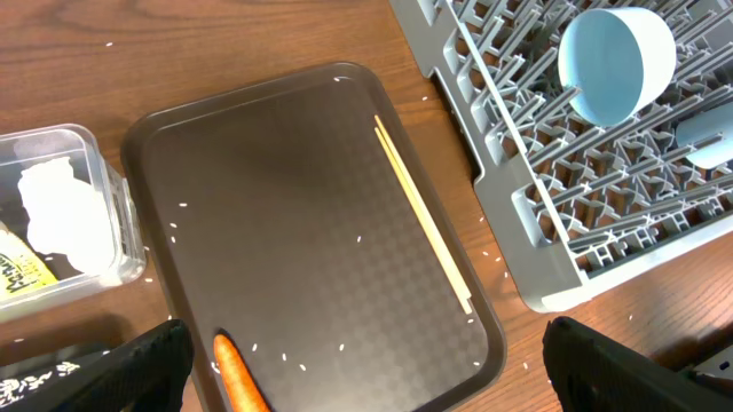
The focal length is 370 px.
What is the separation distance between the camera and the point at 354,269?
0.401 meters

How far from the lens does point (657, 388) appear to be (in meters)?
0.060

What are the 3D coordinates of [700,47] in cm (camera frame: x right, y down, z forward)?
(52.5, -25.3, 58.5)

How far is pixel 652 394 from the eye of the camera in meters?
0.061

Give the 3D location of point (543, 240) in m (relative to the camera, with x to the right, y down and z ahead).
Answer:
(0.180, 0.035, 0.383)

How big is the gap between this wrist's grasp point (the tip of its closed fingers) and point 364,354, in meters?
0.307

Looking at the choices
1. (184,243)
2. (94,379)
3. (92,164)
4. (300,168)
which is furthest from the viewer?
(300,168)

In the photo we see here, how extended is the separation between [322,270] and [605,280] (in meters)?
0.323

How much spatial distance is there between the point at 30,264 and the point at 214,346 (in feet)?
0.597

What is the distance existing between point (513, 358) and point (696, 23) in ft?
1.824

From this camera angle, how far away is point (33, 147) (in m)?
0.302

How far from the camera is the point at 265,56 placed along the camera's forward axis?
1.498 ft

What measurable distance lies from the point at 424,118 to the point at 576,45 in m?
0.181

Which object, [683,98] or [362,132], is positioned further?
[683,98]

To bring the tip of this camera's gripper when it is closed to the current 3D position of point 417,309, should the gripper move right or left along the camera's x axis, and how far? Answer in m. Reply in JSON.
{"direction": "right", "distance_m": 0.053}

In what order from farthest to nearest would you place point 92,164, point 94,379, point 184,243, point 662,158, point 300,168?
point 662,158 > point 300,168 > point 184,243 > point 92,164 > point 94,379

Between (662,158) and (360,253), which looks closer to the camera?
(360,253)

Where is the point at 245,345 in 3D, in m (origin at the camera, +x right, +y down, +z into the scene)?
(-0.121, 0.136, 0.362)

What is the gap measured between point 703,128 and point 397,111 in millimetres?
393

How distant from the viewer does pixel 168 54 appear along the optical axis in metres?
0.435

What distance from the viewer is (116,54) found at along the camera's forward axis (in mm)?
423

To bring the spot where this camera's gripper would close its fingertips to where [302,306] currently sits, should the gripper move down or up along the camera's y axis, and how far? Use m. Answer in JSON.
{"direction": "down", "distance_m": 0.068}

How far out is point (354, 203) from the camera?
422 mm

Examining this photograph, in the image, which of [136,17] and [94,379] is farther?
[136,17]

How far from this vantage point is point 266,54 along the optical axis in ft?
1.502

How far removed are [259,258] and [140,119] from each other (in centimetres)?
19.8

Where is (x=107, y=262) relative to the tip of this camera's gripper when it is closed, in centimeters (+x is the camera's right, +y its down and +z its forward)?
(-20.5, 1.0, 19.3)
